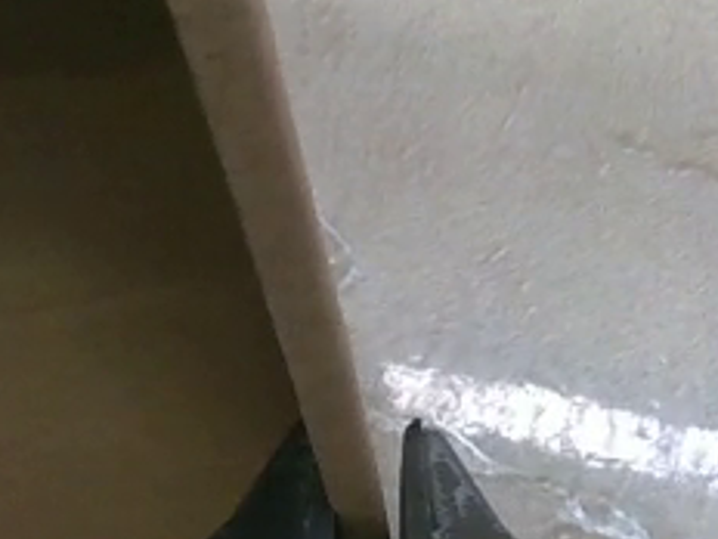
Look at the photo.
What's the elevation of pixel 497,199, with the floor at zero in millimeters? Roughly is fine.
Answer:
0
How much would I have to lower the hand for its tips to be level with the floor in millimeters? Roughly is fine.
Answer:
42
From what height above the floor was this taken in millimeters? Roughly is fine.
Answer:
191
